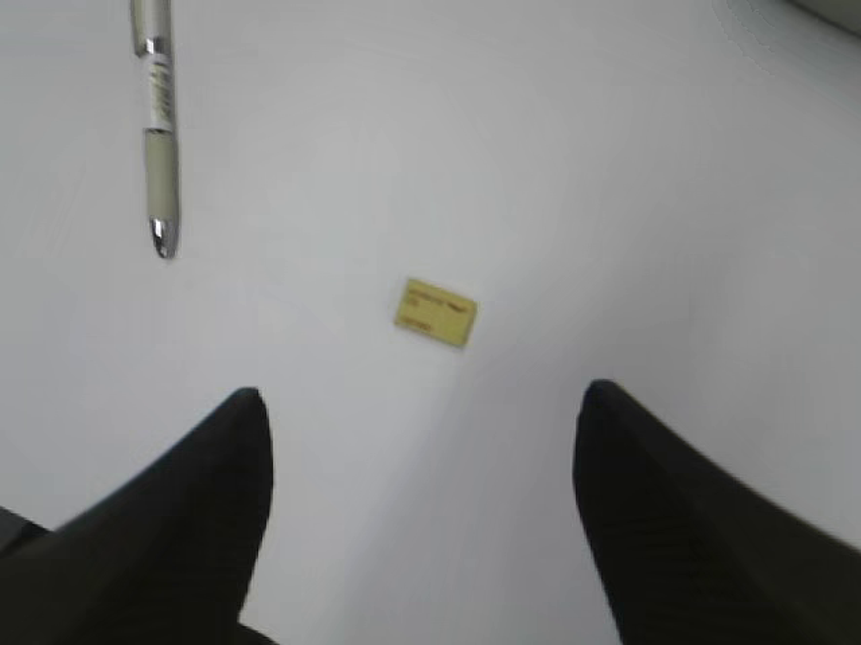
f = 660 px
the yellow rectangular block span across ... 20 mm
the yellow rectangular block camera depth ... 279 mm
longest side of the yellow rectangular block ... 31 mm
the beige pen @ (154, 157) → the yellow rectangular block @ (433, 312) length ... 135 mm
